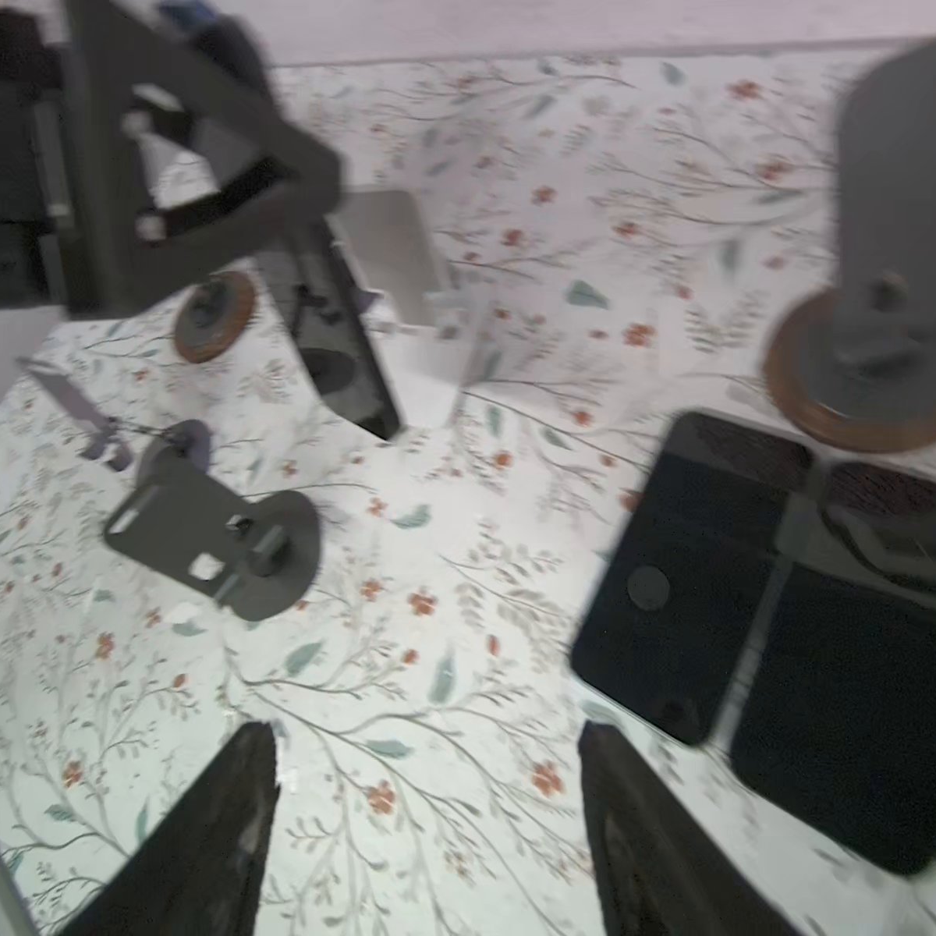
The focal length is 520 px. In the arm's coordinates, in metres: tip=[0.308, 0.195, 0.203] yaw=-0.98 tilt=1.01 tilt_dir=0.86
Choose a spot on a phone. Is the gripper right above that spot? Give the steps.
Phone: pixel (341, 340)
Where the gripper would land: (578, 751)
Offset right in the picture ≈ -0.050 m
Offset up in the picture ≈ 0.132 m
Picture right, in the arm's axes = (cos(yaw), sin(yaw)) = (cos(-0.98), sin(-0.98)) = (0.557, -0.830)
Picture up, in the arm's axes = (-sin(yaw), cos(yaw)) = (0.830, 0.557)
Move = offset right × picture right + offset up × picture up = -0.050 × (0.557, -0.830) + 0.132 × (0.830, 0.557) = (0.082, 0.115) m
Target = tip + move = (0.308, 0.195) + (0.082, 0.115) = (0.390, 0.310) m
Distance to move = √(0.082² + 0.115²) = 0.141 m
Lined up (within 0.02 m)? 0.141 ≥ 0.02, so no
